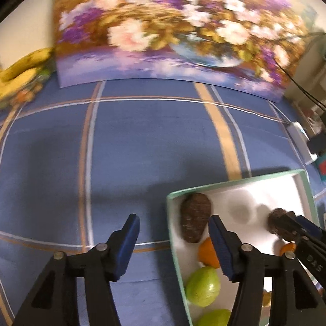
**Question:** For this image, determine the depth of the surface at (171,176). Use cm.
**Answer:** 19.5 centimeters

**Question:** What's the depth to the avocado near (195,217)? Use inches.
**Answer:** 5.9 inches

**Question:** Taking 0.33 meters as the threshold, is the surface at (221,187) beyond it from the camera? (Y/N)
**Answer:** N

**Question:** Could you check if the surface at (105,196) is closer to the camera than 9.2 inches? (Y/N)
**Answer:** Y

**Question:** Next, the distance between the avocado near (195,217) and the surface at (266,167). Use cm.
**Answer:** 17.8 centimeters

